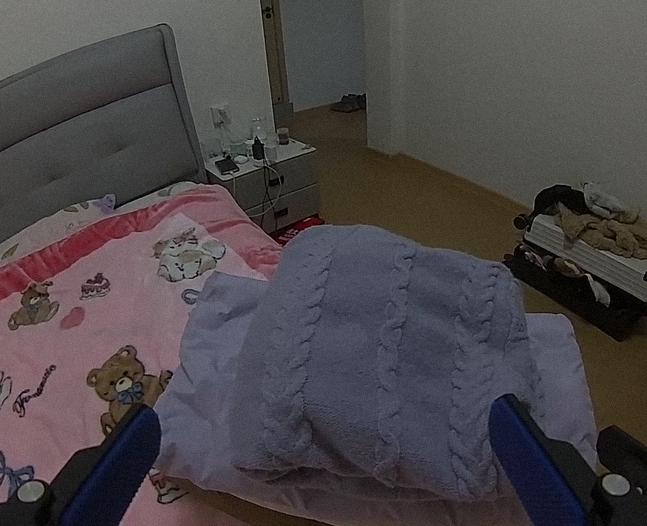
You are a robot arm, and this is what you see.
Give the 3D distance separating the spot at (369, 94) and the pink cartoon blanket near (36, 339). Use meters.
2.45 m
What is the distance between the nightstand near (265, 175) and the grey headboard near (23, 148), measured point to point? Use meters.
1.02 m
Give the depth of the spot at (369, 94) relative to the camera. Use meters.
2.60 m
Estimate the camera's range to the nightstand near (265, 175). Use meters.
1.63 m
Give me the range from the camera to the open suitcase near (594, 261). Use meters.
1.22 m
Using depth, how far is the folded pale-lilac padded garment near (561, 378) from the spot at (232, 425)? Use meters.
0.34 m
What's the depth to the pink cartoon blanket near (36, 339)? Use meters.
0.84 m
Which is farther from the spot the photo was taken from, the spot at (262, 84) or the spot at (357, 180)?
The spot at (357, 180)
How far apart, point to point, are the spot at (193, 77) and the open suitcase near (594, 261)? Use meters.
1.82 m
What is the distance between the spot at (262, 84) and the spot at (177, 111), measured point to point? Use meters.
0.53 m
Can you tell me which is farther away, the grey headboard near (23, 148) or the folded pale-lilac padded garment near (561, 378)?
The grey headboard
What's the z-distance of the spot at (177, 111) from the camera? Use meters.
1.54 m
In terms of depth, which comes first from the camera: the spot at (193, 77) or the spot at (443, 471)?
The spot at (443, 471)
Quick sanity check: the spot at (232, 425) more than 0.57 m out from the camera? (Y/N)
N
